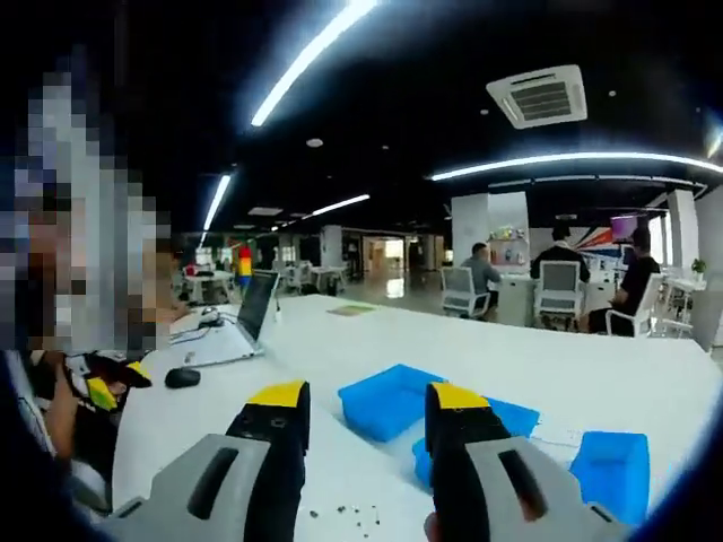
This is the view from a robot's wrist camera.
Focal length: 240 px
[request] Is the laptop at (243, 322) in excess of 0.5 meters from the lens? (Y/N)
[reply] Y
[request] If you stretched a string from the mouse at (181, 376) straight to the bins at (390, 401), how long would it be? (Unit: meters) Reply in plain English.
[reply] Around 0.48 meters.
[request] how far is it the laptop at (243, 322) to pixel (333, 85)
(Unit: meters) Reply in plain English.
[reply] ~2.15 meters
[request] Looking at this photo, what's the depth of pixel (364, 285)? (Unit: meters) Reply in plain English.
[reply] Close to 4.76 meters.
